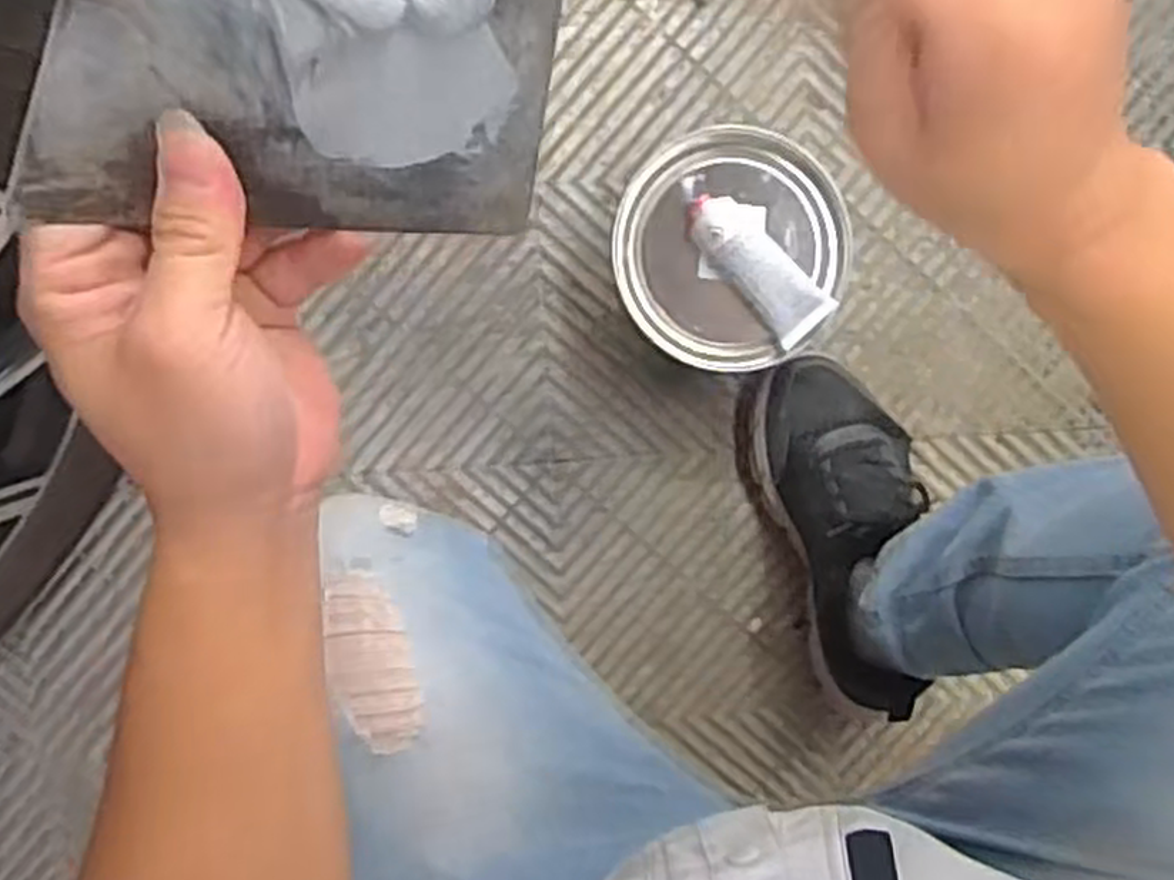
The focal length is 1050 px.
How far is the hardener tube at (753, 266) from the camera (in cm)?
68.1
